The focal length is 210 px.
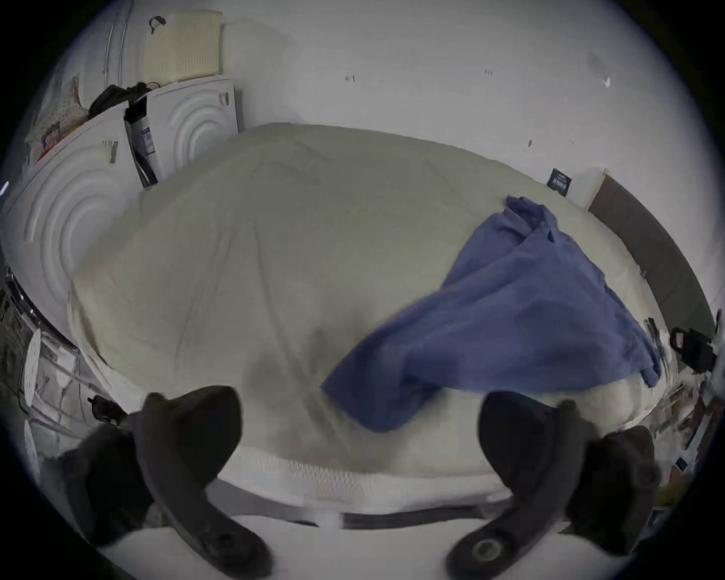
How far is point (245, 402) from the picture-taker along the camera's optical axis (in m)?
0.140

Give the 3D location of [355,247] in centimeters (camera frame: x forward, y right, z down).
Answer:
(25.5, -0.9, -5.2)

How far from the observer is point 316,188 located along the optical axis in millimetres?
342

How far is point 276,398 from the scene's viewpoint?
146mm

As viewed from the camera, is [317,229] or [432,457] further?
[317,229]

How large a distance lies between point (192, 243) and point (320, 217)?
0.644 ft

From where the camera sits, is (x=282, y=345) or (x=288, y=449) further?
(x=282, y=345)

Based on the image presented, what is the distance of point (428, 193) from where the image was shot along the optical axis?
1.224 feet

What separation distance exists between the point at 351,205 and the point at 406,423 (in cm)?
29.6

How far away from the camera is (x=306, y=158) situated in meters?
0.448

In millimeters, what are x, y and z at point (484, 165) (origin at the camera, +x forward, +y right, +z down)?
(679, 493, -510)

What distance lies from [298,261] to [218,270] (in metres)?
0.100

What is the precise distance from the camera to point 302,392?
152mm

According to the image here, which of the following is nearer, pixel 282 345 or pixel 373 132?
pixel 282 345

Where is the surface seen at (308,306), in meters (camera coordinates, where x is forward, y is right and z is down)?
(0.201, -0.052, 0.015)

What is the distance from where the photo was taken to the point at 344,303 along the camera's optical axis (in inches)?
8.13

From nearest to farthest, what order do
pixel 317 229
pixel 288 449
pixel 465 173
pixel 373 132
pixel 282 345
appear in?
1. pixel 288 449
2. pixel 282 345
3. pixel 317 229
4. pixel 465 173
5. pixel 373 132

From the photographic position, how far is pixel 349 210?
0.304 meters

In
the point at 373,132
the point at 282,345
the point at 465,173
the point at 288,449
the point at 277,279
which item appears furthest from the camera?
the point at 373,132

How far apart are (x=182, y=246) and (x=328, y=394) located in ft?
0.967

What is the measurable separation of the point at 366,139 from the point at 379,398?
80.5 cm

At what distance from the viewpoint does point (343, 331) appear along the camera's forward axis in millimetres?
188

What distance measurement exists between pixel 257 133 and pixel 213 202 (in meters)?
0.651
